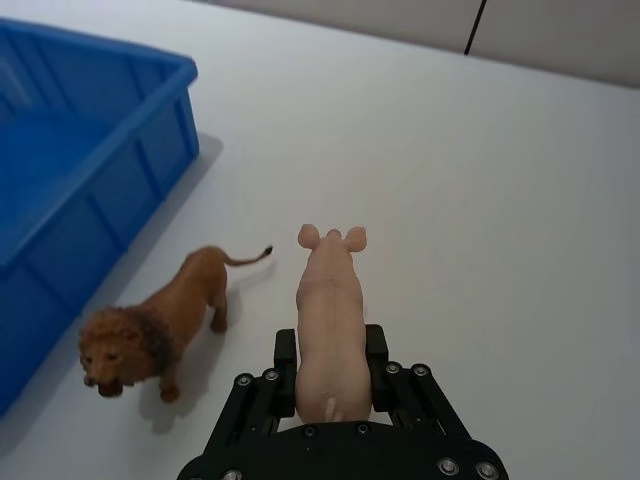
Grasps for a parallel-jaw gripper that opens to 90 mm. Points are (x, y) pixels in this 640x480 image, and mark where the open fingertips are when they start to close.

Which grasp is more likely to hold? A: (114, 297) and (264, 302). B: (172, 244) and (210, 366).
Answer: A

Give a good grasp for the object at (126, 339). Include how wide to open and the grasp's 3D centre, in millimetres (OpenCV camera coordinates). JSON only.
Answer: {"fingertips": [[125, 300], [209, 364]], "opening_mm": 54, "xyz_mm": [-68, 41, 176]}

